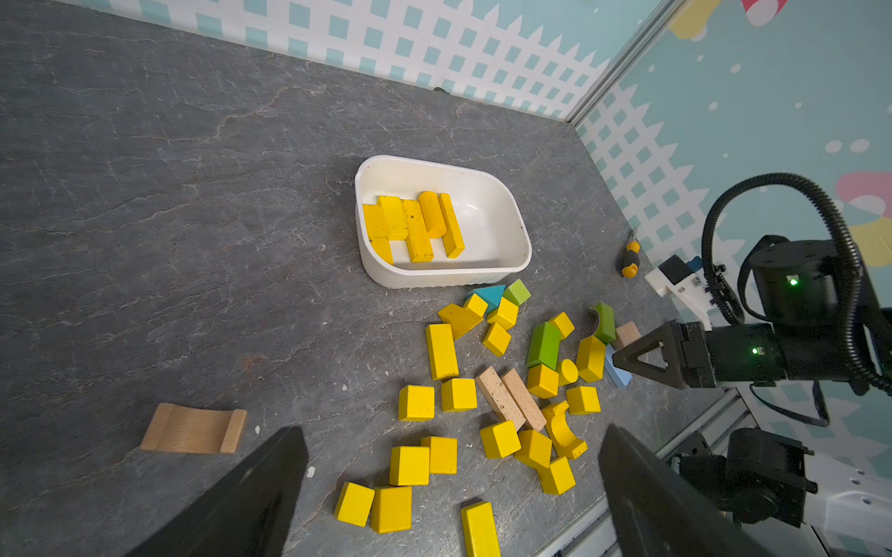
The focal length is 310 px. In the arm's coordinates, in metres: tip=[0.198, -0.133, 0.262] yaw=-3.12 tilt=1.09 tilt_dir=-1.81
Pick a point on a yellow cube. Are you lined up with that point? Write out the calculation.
Yellow cube: pixel (354, 501)
Where the gripper would land if lowered vertically: (328, 467)
Gap right in the image ≈ 0.022 m
Gap up in the image ≈ -0.023 m
Image right, in the arm's axes = (cos(yaw), sin(yaw)) = (cos(-3.12), sin(-3.12)) = (-1.000, -0.022)
Image up, in the arm's axes = (-sin(yaw), cos(yaw)) = (0.022, -1.000)
Move = gap right × image right + gap up × image up = 0.022 × (-1.000, -0.022) + (-0.023) × (0.022, -1.000) = (-0.023, 0.023) m
Goal = tip + move = (0.198, -0.133) + (-0.023, 0.023) = (0.175, -0.110) m
Distance to move = √((-0.023)² + 0.023²) = 0.033 m
Lined up (within 0.02 m)? 0.033 ≥ 0.02, so no
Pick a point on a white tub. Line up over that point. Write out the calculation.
White tub: pixel (497, 254)
Where the gripper would land if lowered vertically: (328, 467)
Gap right in the image ≈ 0.205 m
Gap up in the image ≈ 0.280 m
Image right, in the arm's axes = (cos(yaw), sin(yaw)) = (cos(-3.12), sin(-3.12)) = (-1.000, -0.022)
Image up, in the arm's axes = (-sin(yaw), cos(yaw)) = (0.022, -1.000)
Move = gap right × image right + gap up × image up = 0.205 × (-1.000, -0.022) + 0.280 × (0.022, -1.000) = (-0.199, -0.285) m
Goal = tip + move = (0.198, -0.133) + (-0.199, -0.285) = (-0.001, -0.418) m
Distance to move = √((-0.199)² + (-0.285)²) = 0.348 m
Lined up before the move (within 0.02 m)? 0.348 ≥ 0.02, so no
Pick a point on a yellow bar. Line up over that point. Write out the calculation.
Yellow bar: pixel (453, 242)
Where the gripper would land if lowered vertically: (328, 467)
Gap right in the image ≈ 0.117 m
Gap up in the image ≈ 0.260 m
Image right, in the arm's axes = (cos(yaw), sin(yaw)) = (cos(-3.12), sin(-3.12)) = (-1.000, -0.022)
Image up, in the arm's axes = (-sin(yaw), cos(yaw)) = (0.022, -1.000)
Move = gap right × image right + gap up × image up = 0.117 × (-1.000, -0.022) + 0.260 × (0.022, -1.000) = (-0.111, -0.263) m
Goal = tip + move = (0.198, -0.133) + (-0.111, -0.263) = (0.087, -0.396) m
Distance to move = √((-0.111)² + (-0.263)²) = 0.285 m
Lined up before the move (within 0.02 m)? 0.285 ≥ 0.02, so no
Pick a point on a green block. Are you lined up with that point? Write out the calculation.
Green block: pixel (546, 333)
Where the gripper would land if lowered vertically: (328, 467)
Gap right in the image ≈ 0.263 m
Gap up in the image ≈ 0.156 m
Image right, in the arm's axes = (cos(yaw), sin(yaw)) = (cos(-3.12), sin(-3.12)) = (-1.000, -0.022)
Image up, in the arm's axes = (-sin(yaw), cos(yaw)) = (0.022, -1.000)
Move = gap right × image right + gap up × image up = 0.263 × (-1.000, -0.022) + 0.156 × (0.022, -1.000) = (-0.260, -0.162) m
Goal = tip + move = (0.198, -0.133) + (-0.260, -0.162) = (-0.062, -0.295) m
Distance to move = √((-0.260)² + (-0.162)²) = 0.306 m
Lined up (within 0.02 m)? 0.306 ≥ 0.02, so no
